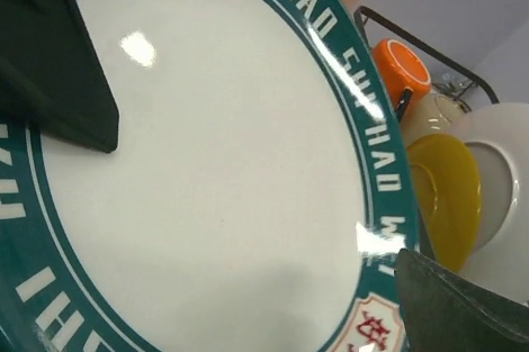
> After spinning the image a full circle, would the yellow plate at pixel column 447, row 196 lie right or left of centre?
right
> Suppose the orange mug gets flicked horizontally so it leaves the picture as soon as possible. Does it go left or right?
right
> To put the orange mug at the image centre by sliding the object itself, should it move right or left?
left
> To bring the yellow plate at pixel column 447, row 196 to the middle of the view, should the image content be dragged left or right?
left
